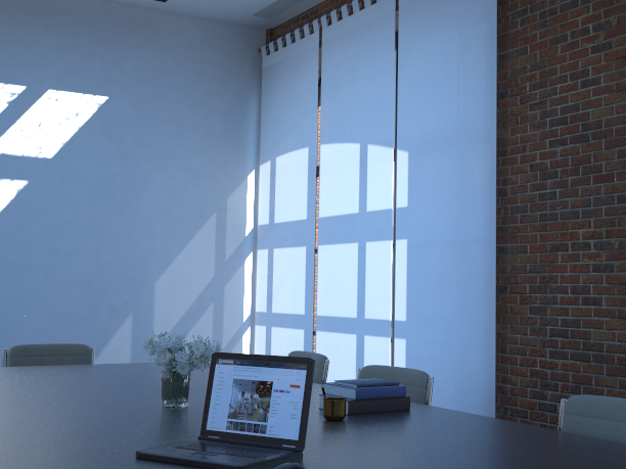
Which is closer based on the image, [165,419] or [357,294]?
[165,419]

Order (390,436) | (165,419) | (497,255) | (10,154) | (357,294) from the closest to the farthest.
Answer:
(390,436), (165,419), (497,255), (357,294), (10,154)

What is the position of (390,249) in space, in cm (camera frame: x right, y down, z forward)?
(61, 12, 708)

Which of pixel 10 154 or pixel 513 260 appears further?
pixel 10 154

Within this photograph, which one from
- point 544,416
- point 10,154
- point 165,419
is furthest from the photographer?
point 10,154

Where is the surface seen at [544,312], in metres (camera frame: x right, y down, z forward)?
(1.45, 0.49, 5.61)

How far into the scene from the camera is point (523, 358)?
5770 millimetres

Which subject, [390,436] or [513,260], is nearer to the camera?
[390,436]

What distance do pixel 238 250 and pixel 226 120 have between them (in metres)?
1.33

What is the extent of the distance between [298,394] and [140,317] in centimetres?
631

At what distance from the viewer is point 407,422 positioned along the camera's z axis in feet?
10.9

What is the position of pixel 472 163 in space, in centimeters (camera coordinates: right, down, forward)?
(110, -49, 621)

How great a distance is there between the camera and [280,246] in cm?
878

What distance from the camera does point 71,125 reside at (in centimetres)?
854

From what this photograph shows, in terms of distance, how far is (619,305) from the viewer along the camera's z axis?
16.6 ft

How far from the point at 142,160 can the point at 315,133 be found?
5.77 feet

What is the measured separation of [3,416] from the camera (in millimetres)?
3463

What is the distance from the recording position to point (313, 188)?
27.1ft

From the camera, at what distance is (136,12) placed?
29.1 ft

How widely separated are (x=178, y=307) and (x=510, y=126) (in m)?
4.21

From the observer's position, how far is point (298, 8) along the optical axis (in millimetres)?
8746

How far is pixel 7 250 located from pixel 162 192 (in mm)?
1500

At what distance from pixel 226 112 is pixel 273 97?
0.53 meters
